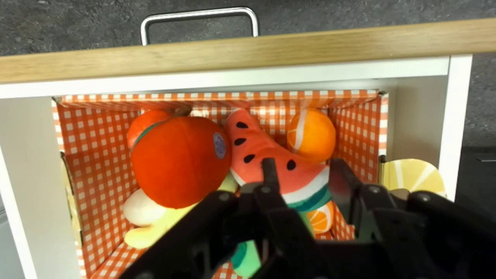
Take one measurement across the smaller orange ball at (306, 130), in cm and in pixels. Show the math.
Physical size ≈ 4.7 cm
Endpoints: (291, 121), (334, 147)
Size in the image = √((334 − 291)² + (147 − 121)²) = 50 px
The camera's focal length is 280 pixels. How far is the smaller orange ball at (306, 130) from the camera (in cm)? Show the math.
Distance = focal length × physical size / size in the image = 280 × 4.7 / 50 = 26.3 cm
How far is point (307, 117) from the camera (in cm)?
26.2
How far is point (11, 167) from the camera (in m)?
0.27
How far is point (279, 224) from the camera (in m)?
0.10
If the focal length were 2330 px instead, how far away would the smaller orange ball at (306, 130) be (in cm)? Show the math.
Distance = focal length × physical size / size in the image = 2330 × 4.7 / 50 = 219.0 cm
